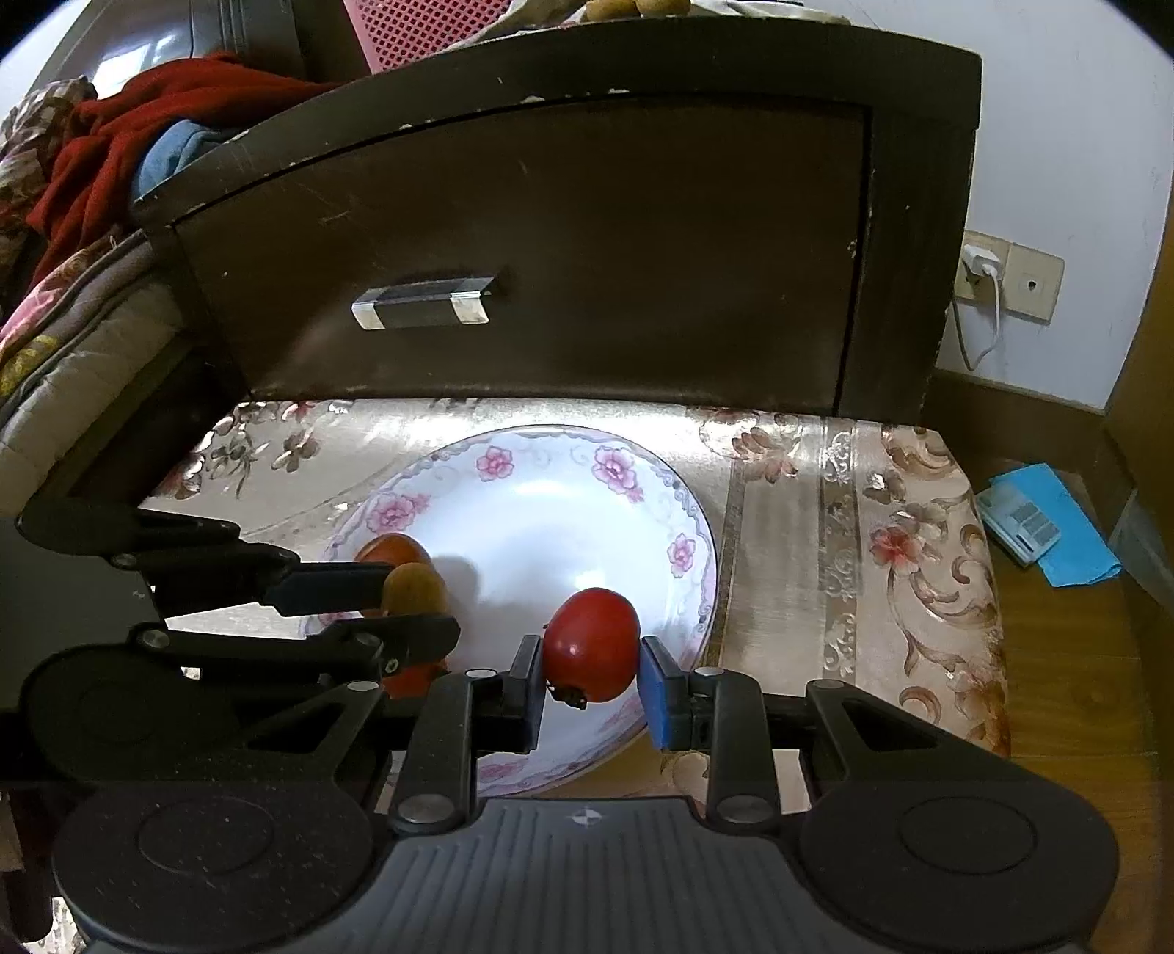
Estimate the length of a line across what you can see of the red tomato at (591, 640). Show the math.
Real size: about 2.9 cm
Edges: (591, 588), (591, 701)
Apparent size = 701 - 588 = 113 px
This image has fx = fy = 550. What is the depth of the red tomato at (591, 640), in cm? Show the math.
Depth = focal length * real size / apparent size = 550 * 2.9 / 113 = 14.1 cm
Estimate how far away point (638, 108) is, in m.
0.177
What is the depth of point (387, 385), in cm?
34.3
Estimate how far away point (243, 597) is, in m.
0.153
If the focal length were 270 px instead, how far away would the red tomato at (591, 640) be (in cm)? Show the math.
Depth = focal length * real size / apparent size = 270 * 2.9 / 113 = 6.9 cm
